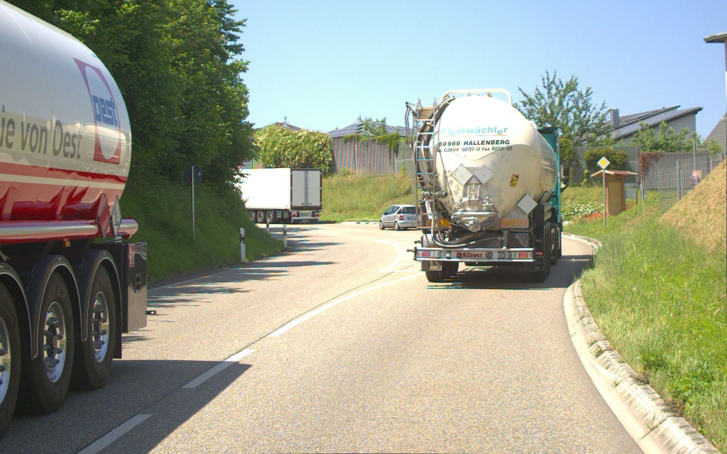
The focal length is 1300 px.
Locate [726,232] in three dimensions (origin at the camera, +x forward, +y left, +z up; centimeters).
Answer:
(2147, -605, -17)

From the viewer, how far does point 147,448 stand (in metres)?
8.20

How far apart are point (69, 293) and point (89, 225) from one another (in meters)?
0.97

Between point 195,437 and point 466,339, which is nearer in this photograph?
point 195,437

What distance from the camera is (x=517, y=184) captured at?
967 inches

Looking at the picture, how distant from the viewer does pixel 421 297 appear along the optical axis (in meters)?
22.4

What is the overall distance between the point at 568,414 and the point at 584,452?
1.45 meters

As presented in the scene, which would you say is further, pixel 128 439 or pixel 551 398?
pixel 551 398

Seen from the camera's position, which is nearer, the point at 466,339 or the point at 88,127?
the point at 88,127

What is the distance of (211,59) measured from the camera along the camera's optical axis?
49556mm

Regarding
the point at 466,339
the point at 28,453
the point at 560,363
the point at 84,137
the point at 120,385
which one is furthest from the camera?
the point at 466,339

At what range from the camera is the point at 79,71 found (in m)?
10.4

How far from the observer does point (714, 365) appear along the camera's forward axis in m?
9.76

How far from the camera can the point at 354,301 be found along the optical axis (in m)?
21.3

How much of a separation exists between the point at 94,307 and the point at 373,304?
35.6 feet

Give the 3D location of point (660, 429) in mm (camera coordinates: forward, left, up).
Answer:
(8174, -1886, -1301)

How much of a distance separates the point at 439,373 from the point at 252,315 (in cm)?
702

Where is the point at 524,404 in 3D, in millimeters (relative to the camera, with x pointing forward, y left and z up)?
(10075, -1271, -1402)

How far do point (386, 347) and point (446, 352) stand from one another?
0.89 meters

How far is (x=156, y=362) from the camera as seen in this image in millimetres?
12762

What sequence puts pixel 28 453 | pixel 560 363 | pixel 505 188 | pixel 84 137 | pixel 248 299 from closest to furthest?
1. pixel 28 453
2. pixel 84 137
3. pixel 560 363
4. pixel 248 299
5. pixel 505 188

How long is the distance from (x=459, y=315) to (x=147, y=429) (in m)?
10.4

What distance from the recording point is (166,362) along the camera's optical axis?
12.7m
